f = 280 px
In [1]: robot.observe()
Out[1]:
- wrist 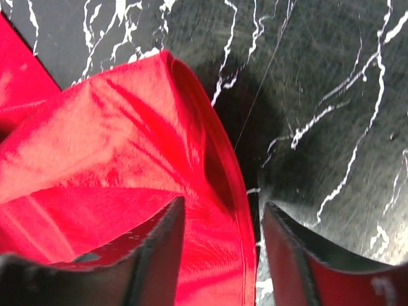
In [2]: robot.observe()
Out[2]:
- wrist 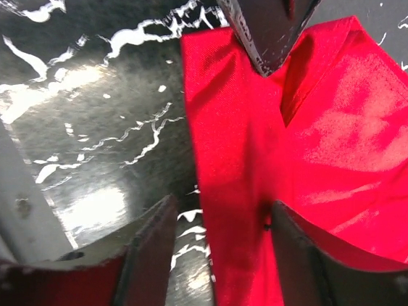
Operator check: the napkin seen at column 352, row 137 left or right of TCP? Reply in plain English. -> Right, that's it.
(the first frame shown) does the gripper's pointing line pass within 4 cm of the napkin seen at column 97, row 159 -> No.
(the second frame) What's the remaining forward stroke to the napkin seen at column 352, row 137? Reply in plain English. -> 5.4 cm more.
